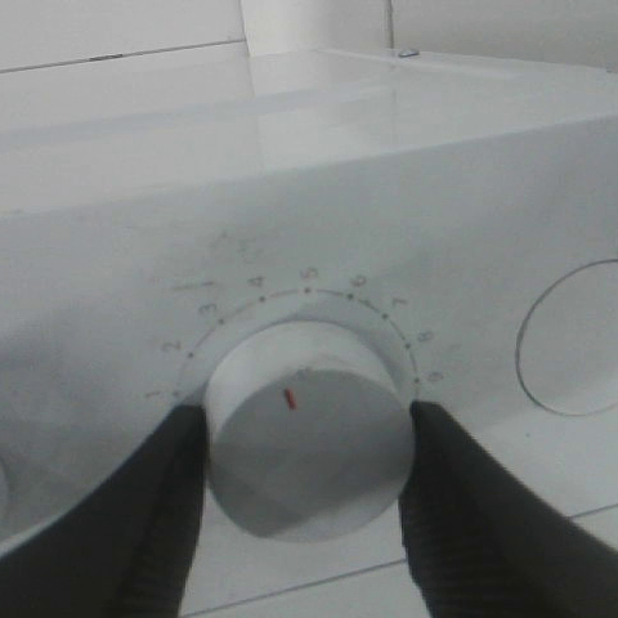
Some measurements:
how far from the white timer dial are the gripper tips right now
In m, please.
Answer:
0.016
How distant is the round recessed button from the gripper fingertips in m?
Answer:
0.066
